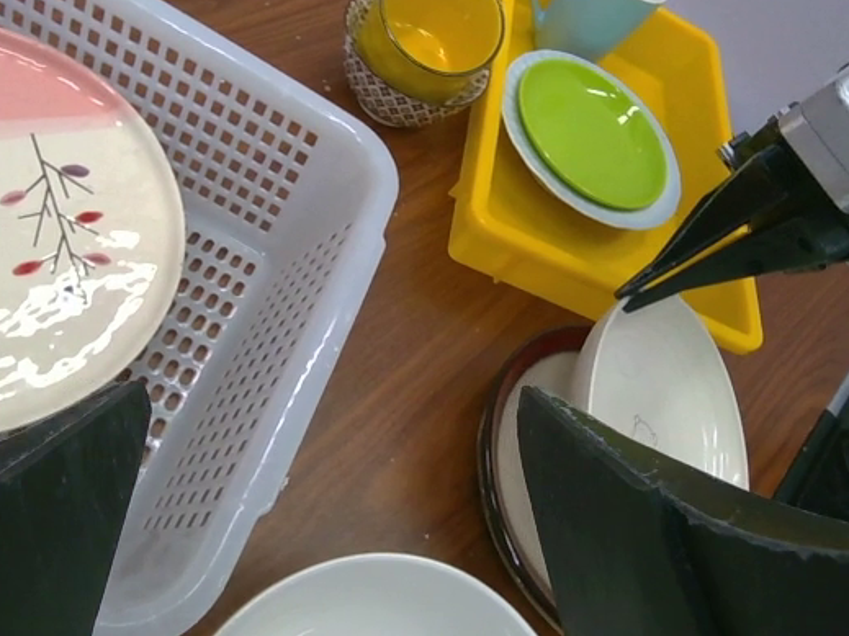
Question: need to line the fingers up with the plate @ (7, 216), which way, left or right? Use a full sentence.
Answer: Measured against the claw, the plate @ (7, 216) lies left.

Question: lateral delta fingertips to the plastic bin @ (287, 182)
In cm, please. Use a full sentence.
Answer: To line the gripper up with the plastic bin @ (287, 182), it needs to move 3.5cm to the left.

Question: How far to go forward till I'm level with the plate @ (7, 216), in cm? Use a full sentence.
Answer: Projected onto the approach axis, the distance from the fingertips to the plate @ (7, 216) comes to 14.6cm.

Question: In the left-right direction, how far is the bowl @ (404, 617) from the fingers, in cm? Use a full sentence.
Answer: Centering the tool tip on the bowl @ (404, 617) calls for a sideways translation of 2.6cm to the right.

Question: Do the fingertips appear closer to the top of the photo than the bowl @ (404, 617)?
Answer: Yes.

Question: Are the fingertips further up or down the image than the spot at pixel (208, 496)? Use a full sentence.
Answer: The fingertips are further up in the image.

